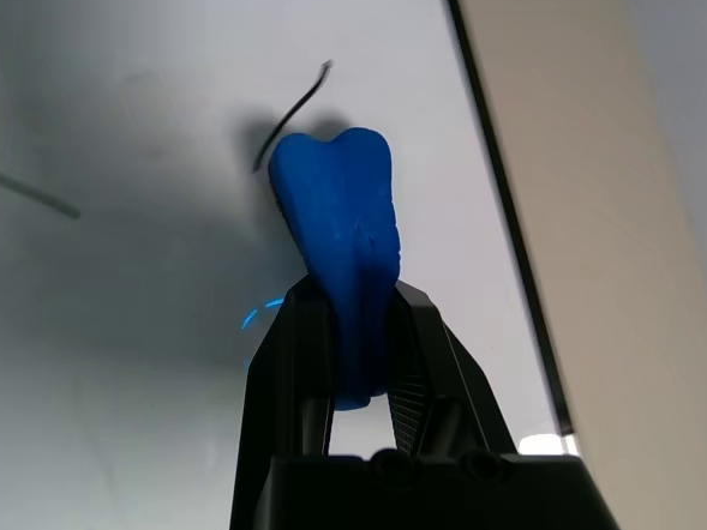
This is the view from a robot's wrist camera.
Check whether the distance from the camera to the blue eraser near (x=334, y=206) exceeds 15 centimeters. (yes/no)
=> No.
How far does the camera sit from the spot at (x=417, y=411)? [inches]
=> Looks like 3.7 inches.
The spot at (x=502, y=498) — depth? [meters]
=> The spot at (x=502, y=498) sits about 0.061 meters away.
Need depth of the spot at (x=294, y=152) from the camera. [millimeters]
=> Its depth is about 120 millimeters.
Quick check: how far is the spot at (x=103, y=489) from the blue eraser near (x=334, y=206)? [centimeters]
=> I get 11.8 centimeters.
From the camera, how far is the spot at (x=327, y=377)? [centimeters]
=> About 8.6 centimeters from the camera.
